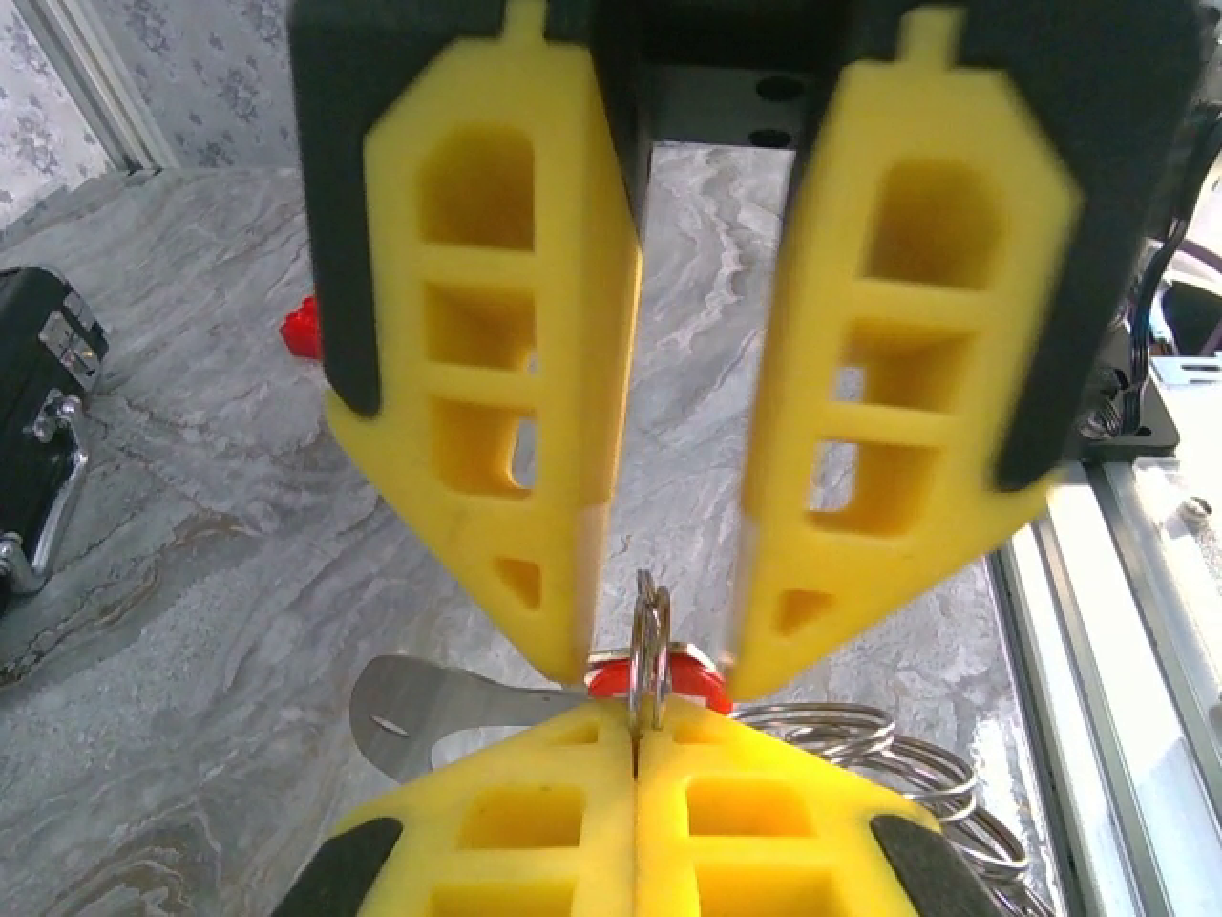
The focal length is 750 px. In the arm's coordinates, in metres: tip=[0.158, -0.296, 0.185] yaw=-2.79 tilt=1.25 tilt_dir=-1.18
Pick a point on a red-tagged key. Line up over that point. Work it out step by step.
Red-tagged key: at (659, 675)
Spot straight below the gripper: (630, 741)
Error right in the picture ≈ 0.005 m
Error up in the picture ≈ 0.002 m
Picture right, in the arm's axes = (cos(yaw), sin(yaw)) = (cos(-2.79), sin(-2.79)) = (-0.939, -0.344)
Picture up, in the arm's axes = (-sin(yaw), cos(yaw)) = (0.344, -0.939)
Move = error right × picture right + error up × picture up = 0.005 × (-0.939, -0.344) + 0.002 × (0.344, -0.939) = (-0.004, -0.004) m
Goal = tip + move = (0.158, -0.296) + (-0.004, -0.004) = (0.154, -0.300) m
Distance to move = √((-0.004)² + (-0.004)²) = 0.006 m
Lined up before the move (within 0.02 m)? 0.006 < 0.02, so yes
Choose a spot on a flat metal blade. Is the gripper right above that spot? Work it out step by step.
Flat metal blade: at (430, 707)
Spot straight below the gripper: (630, 741)
Error right in the picture ≈ -0.094 m
Error up in the picture ≈ 0.093 m
Picture right, in the arm's axes = (cos(yaw), sin(yaw)) = (cos(-2.79), sin(-2.79)) = (-0.939, -0.344)
Picture up, in the arm's axes = (-sin(yaw), cos(yaw)) = (0.344, -0.939)
Move = error right × picture right + error up × picture up = -0.094 × (-0.939, -0.344) + 0.093 × (0.344, -0.939) = (0.120, -0.055) m
Goal = tip + move = (0.158, -0.296) + (0.120, -0.055) = (0.278, -0.351) m
Distance to move = √(0.120² + (-0.055)²) = 0.132 m
Lined up (within 0.02 m)? 0.132 ≥ 0.02, so no
